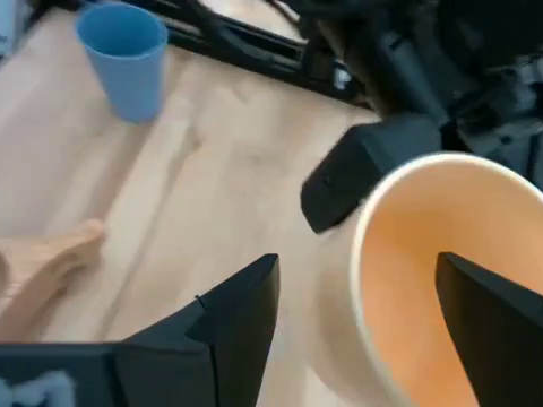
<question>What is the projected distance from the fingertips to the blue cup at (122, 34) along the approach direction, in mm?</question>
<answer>about 325 millimeters</answer>
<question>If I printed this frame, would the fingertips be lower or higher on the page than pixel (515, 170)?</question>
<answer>lower</answer>
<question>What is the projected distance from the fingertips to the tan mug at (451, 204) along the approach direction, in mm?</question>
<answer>about 34 millimeters</answer>
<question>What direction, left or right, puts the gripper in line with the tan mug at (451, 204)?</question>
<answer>right</answer>
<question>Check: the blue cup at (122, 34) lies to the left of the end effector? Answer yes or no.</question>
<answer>yes</answer>
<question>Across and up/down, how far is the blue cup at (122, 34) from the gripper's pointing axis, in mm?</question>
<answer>222 millimeters left, 90 millimeters up</answer>
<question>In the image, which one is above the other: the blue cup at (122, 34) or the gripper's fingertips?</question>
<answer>the blue cup at (122, 34)</answer>
